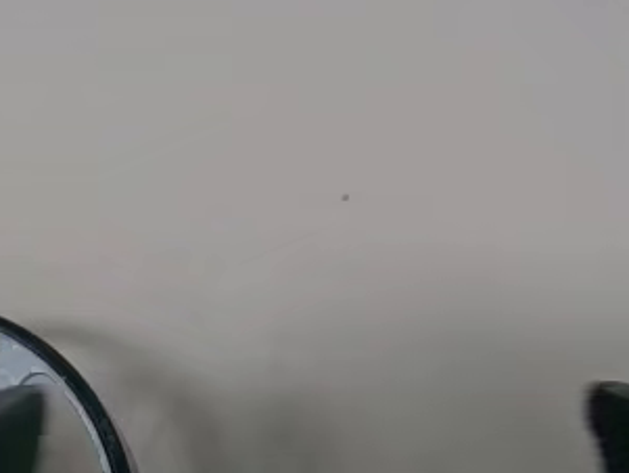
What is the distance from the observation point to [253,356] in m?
0.167

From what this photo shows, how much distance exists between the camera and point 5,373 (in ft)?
0.439

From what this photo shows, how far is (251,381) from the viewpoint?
16.3 cm

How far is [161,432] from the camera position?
157 millimetres

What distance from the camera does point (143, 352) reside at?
0.168 metres

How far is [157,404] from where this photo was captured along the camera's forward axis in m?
0.160

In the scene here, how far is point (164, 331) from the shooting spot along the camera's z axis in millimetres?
171

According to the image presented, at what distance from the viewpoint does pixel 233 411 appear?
0.159m

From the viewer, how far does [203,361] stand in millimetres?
167
